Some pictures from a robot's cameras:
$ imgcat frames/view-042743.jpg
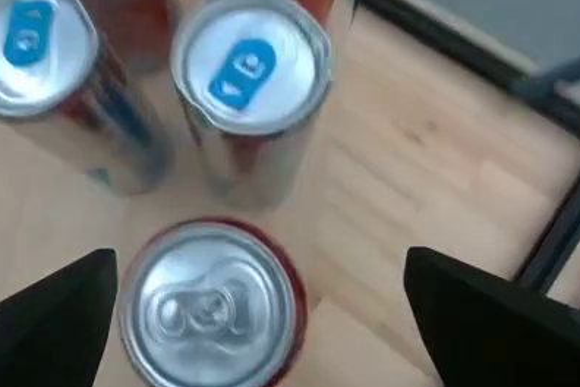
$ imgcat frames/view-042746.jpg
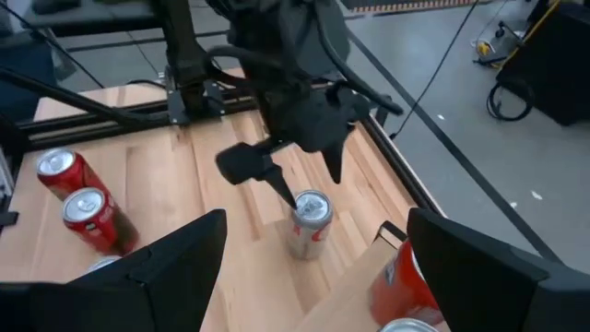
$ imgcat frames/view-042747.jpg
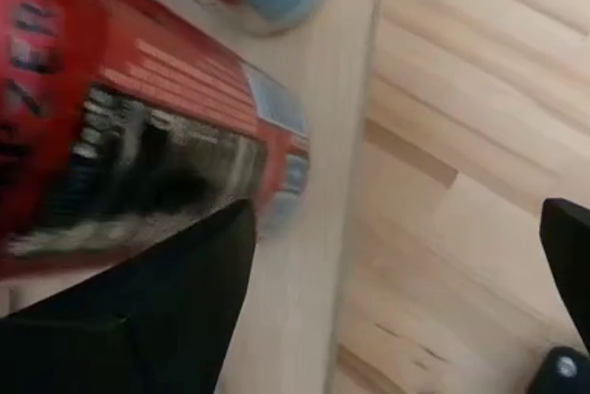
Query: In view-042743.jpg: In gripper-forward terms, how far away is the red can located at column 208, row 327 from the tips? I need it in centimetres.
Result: That'd be 2.5 cm.
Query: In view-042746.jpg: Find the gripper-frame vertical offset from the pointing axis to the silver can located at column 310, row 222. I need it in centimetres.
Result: 15.6 cm down in the tool frame.
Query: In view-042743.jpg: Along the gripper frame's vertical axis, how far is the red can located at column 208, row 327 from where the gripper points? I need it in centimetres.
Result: Offset is 3.6 cm down.
